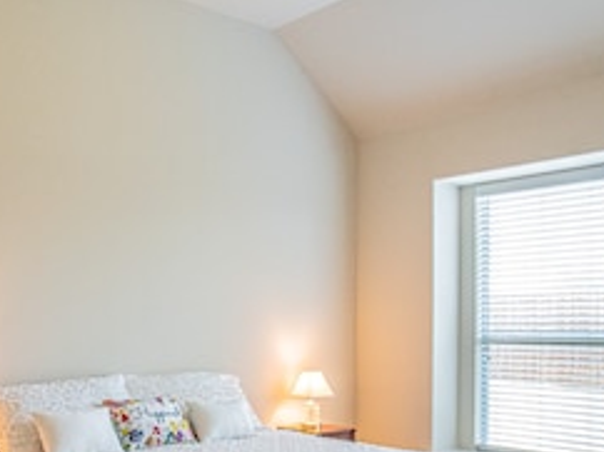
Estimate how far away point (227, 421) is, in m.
4.07
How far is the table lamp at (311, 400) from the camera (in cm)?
487.3
